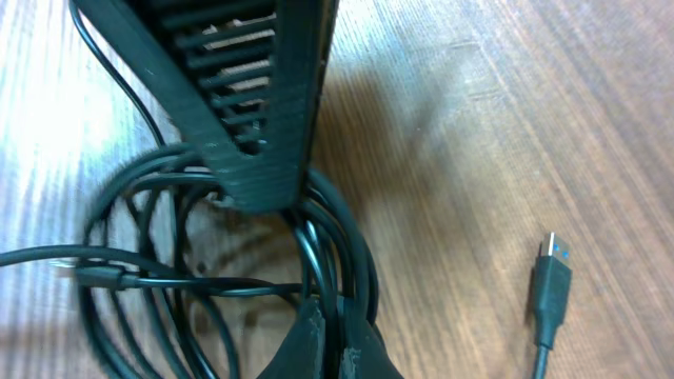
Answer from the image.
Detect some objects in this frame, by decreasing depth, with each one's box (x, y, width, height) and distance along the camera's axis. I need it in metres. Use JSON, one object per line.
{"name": "black USB connector", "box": [533, 233, 39, 146], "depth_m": 0.145}
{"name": "black USB connector", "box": [74, 263, 54, 28], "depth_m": 0.127}

